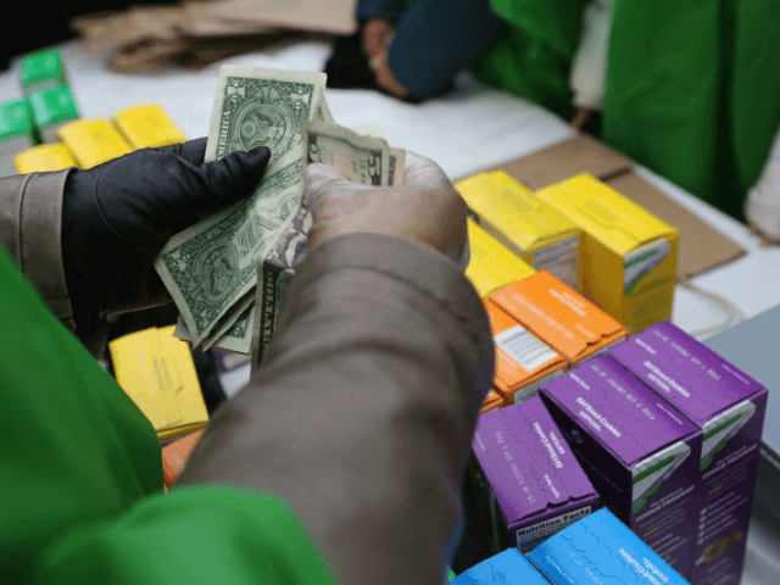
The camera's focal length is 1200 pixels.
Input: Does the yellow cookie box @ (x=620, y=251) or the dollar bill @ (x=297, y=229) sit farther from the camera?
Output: yellow cookie box
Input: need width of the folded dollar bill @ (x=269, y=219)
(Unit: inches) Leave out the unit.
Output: 2.8
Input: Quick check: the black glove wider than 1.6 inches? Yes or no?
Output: yes
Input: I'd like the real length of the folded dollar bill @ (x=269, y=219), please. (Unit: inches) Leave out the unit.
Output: 6.7
